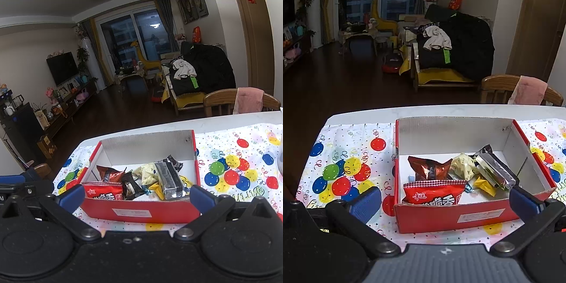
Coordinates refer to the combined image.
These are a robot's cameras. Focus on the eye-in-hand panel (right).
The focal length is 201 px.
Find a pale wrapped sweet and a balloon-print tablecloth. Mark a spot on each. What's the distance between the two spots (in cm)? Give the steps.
Pale wrapped sweet: at (462, 167), depth ≈ 41.8 cm
Balloon-print tablecloth: at (346, 160), depth ≈ 44.7 cm
Offset in the image plane ≈ 27.9 cm
Depth offset = 44.7 - 41.8 = 2.9 cm
Total distance = √(offset in the image plane² + depth offset²) = √(27.9² + 2.9²) = 28.1 cm
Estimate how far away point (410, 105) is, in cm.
197.1
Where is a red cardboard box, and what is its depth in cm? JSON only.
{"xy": [474, 216], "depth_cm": 31.9}
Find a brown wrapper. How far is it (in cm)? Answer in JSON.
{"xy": [430, 169], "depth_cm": 35.2}
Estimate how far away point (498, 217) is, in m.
0.344
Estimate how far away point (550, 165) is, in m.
0.514
